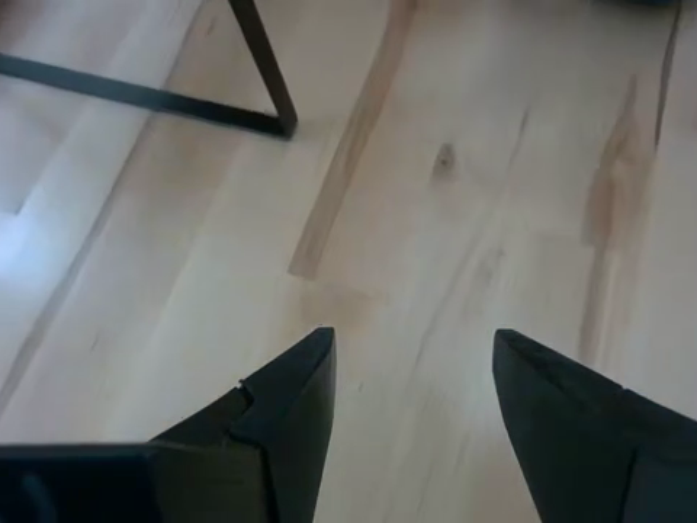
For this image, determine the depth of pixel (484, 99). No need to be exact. around 211 mm
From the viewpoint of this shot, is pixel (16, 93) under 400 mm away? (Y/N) Y
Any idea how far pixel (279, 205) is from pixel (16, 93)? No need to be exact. around 160 mm
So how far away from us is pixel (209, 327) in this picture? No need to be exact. around 193 mm
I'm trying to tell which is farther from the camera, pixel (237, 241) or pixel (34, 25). pixel (34, 25)
